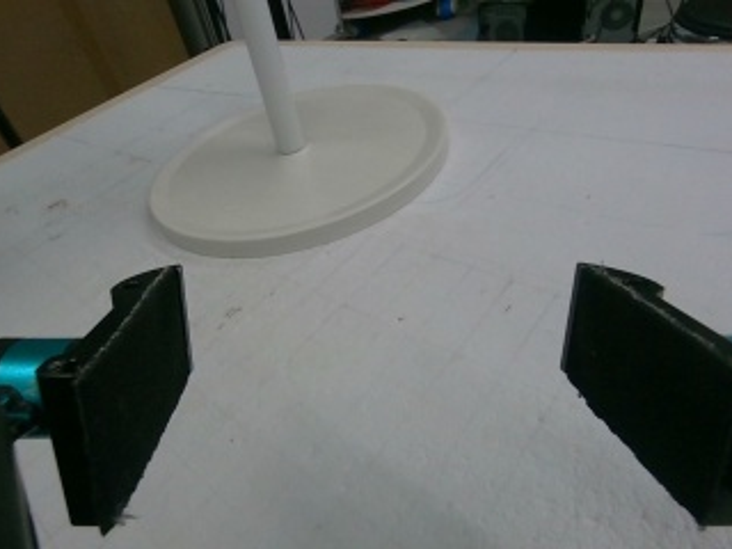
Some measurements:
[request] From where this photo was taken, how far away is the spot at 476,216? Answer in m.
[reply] 0.264 metres
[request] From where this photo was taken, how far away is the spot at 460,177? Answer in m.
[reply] 0.295 metres
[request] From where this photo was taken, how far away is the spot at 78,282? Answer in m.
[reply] 0.284 metres
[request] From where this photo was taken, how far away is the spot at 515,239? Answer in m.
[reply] 0.244 metres
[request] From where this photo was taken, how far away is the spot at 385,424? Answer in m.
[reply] 0.178 metres
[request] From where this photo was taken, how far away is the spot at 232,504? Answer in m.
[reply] 0.164 metres
